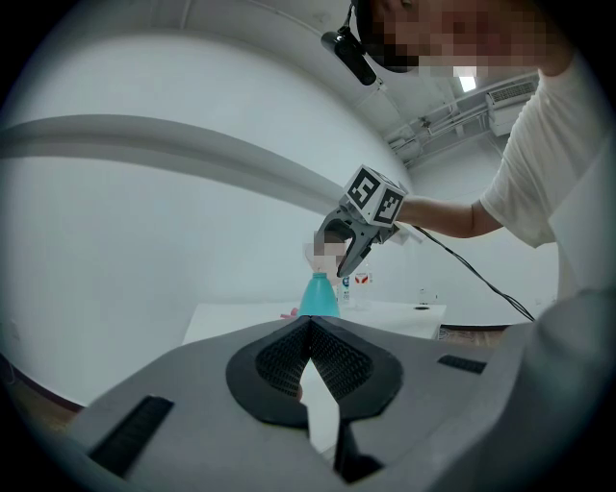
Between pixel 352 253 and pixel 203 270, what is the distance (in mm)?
630

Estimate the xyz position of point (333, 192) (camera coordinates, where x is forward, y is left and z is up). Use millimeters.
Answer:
(1035, -171, 397)

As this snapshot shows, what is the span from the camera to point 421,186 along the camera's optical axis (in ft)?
8.078

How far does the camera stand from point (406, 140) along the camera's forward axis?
206.3 centimetres

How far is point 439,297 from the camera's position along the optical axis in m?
1.813

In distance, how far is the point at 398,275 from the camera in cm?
169.9

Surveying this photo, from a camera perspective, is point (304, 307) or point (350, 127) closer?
point (304, 307)

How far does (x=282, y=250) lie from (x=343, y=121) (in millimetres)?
1539

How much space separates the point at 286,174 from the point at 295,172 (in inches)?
2.24

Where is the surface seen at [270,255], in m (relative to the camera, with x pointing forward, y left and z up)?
(0.758, 0.210, -0.049)

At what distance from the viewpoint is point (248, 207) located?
2.383 ft

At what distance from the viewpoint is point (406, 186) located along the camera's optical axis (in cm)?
219.6

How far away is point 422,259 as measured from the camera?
7.251ft

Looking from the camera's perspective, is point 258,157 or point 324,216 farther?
point 324,216

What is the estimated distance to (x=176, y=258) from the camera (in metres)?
0.493

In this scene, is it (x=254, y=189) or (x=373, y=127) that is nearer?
(x=254, y=189)

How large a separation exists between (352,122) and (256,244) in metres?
1.839

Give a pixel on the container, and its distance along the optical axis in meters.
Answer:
(319, 296), 0.225 meters
